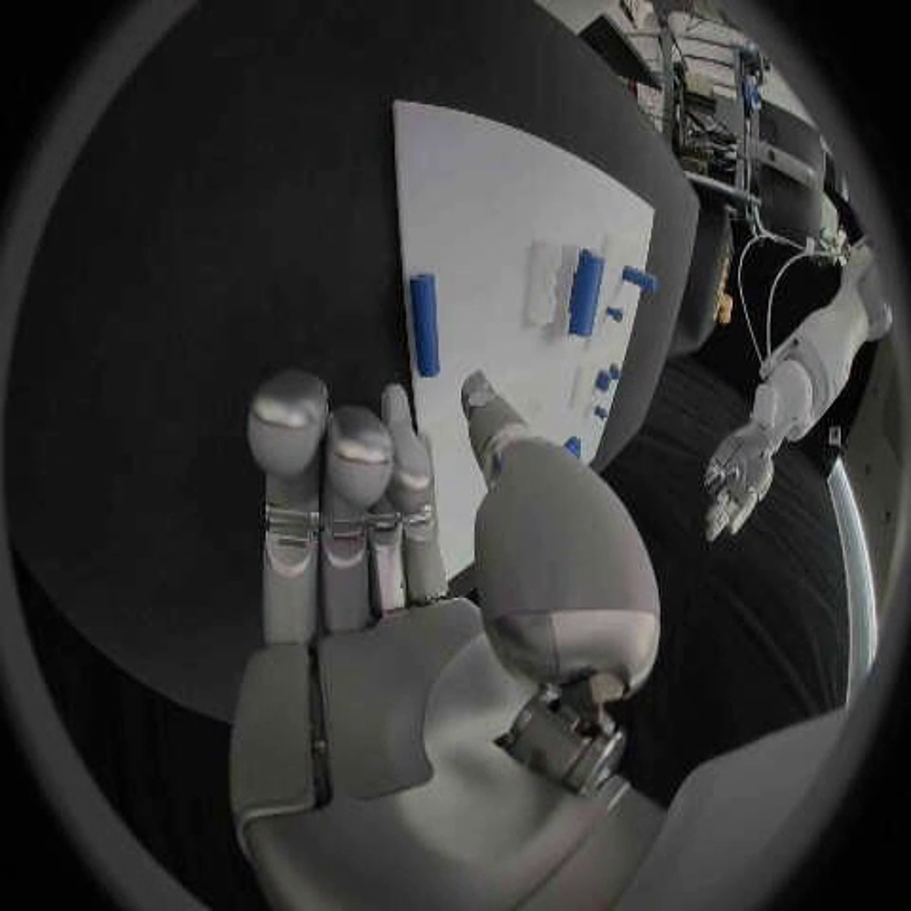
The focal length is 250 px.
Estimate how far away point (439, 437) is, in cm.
20.4
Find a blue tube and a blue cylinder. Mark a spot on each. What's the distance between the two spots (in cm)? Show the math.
Blue tube: pixel (422, 285), depth ≈ 12.4 cm
Blue cylinder: pixel (587, 283), depth ≈ 17.6 cm
Offset across the image ≈ 13.7 cm
Depth offset = 17.6 - 12.4 = 5.2 cm
Total distance = √(offset across the image² + depth offset²) = √(13.7² + 5.2²) = 14.7 cm
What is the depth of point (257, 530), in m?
0.153
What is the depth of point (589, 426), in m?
0.376
